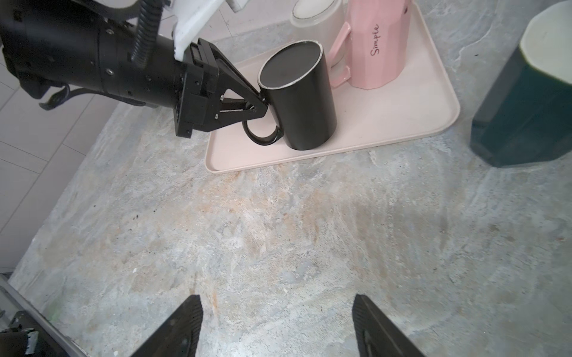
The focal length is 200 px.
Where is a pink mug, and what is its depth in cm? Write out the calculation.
Pixel: (374, 31)
Edges: (333, 42), (406, 45)
Span in the image = sqrt((406 - 333)^2 + (45 - 42)^2) = 73 px
Physical span: about 10.1 cm
Depth = focal length * physical span / span in the image = 200 * 10.1 / 73 = 27.7 cm
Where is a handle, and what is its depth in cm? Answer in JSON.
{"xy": [344, 76], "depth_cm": 32.4}
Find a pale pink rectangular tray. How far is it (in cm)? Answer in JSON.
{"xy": [410, 109], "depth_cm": 27.8}
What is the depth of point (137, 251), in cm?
37.2
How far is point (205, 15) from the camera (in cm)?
17.3
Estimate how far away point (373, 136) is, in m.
0.28
